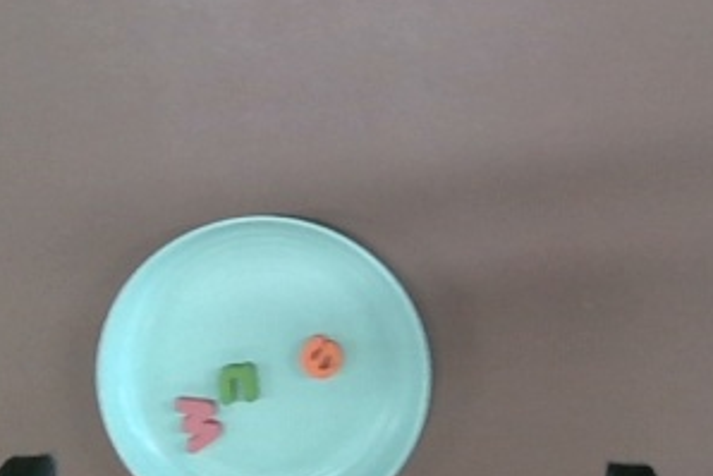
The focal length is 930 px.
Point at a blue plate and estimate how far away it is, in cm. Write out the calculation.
Location: (264, 362)
Opposite edges: (96, 376), (429, 376)
Size in pixels = 429 − 96 = 333 px
Physical size ≈ 20.0 cm
Depth = focal length × physical size ÷ size in pixels = 930 × 20.0 ÷ 333 = 55.9 cm
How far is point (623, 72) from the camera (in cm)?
57.0
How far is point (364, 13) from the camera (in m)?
0.564
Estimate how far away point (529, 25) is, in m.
0.566
